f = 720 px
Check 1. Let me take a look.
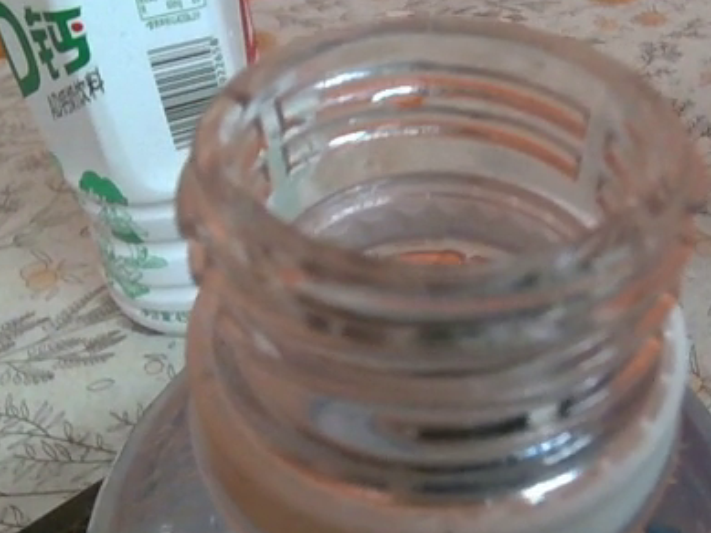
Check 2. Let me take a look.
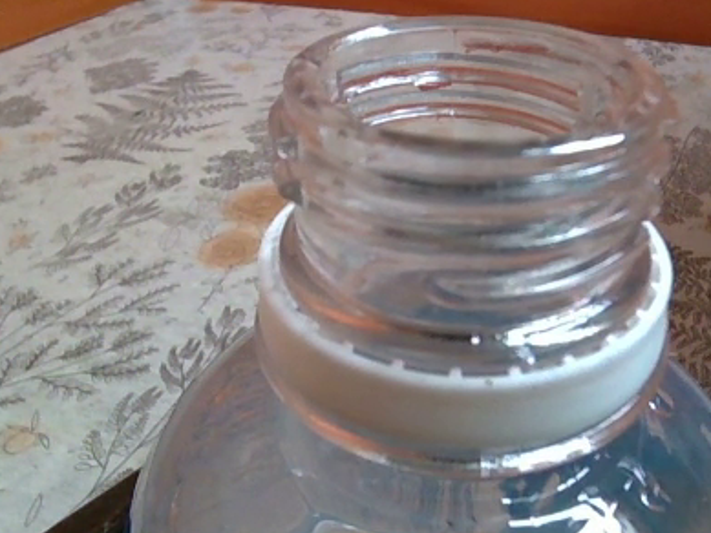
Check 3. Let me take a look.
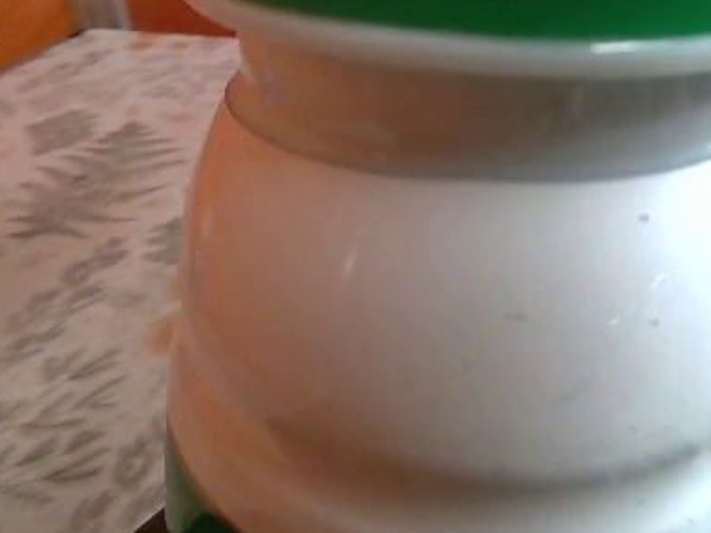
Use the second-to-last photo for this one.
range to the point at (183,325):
11.1 inches.
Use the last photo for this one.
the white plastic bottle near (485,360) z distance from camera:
2.0 inches.
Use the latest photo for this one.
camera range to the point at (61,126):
21.5 inches.
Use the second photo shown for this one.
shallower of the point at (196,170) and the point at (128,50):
The point at (196,170).
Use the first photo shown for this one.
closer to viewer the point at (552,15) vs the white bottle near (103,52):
The white bottle near (103,52).
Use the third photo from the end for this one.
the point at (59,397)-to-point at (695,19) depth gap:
6.0 inches.
